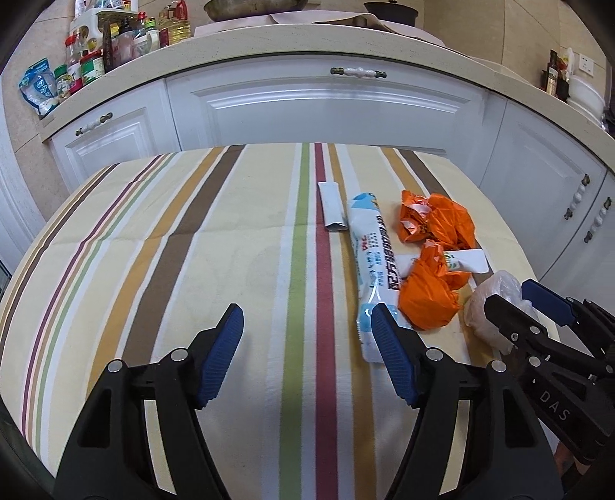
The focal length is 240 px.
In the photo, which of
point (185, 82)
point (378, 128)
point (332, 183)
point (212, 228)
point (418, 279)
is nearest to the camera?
point (418, 279)

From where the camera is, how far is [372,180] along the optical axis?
0.279 meters

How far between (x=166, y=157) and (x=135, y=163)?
87mm

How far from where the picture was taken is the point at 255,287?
0.571ft

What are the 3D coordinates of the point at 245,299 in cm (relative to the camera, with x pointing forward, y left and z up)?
(16.6, 4.6, -3.7)

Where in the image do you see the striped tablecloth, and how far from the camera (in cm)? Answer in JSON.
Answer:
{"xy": [192, 250], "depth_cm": 20.0}

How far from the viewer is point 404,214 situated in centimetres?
19.8

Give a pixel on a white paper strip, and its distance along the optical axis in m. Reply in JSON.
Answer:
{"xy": [333, 206], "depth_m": 0.235}

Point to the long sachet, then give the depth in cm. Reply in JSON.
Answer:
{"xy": [371, 262], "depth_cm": 15.5}

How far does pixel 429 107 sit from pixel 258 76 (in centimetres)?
40.3

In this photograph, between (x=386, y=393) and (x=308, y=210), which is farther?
(x=308, y=210)

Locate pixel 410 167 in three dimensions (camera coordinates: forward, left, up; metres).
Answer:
(0.312, -0.149, 0.119)

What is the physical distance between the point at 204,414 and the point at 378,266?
0.147 m

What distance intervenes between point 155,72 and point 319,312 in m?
0.507

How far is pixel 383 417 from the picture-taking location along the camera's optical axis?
10.7 centimetres

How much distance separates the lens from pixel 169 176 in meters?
0.306

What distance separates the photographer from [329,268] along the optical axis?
0.186 m

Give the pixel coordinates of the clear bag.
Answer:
[478, 309]

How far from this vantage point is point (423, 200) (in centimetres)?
18.5

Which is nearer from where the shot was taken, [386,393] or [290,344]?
[386,393]

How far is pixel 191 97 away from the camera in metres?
0.368
